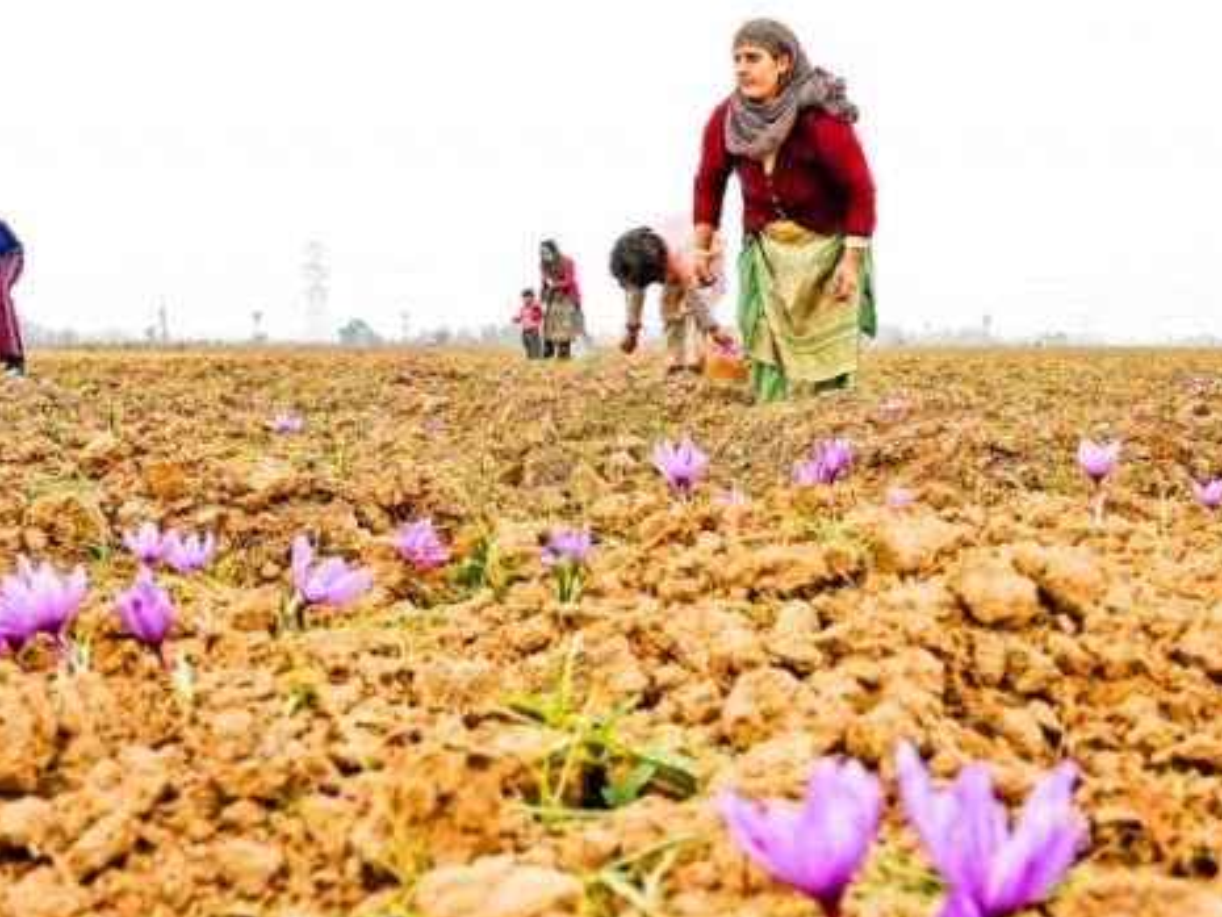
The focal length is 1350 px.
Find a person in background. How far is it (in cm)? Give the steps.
Location: (792, 214)
Edges: (768, 22), (813, 384)
Apparent span = sqrt((813 - 768)^2 + (384 - 22)^2) = 365 px
Actual span ≈ 124.0 cm
Depth = focal length * actual span / apparent span = 1350 * 124.0 / 365 = 458.6 cm
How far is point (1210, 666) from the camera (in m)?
1.87
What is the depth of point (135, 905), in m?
1.52
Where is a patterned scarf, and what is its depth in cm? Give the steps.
Location: (789, 98)
Edges: (750, 156), (802, 48)
Apparent span = sqrt((802 - 750)^2 + (156 - 48)^2) = 120 px
Actual span ≈ 38.2 cm
Depth = focal length * actual span / apparent span = 1350 * 38.2 / 120 = 429.8 cm
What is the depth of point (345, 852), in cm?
156.4
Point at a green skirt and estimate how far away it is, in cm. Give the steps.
Location: (800, 311)
Edges: (787, 222), (810, 384)
Apparent span = sqrt((810 - 787)^2 + (384 - 222)^2) = 164 px
Actual span ≈ 60.1 cm
Depth = focal length * actual span / apparent span = 1350 * 60.1 / 164 = 494.7 cm
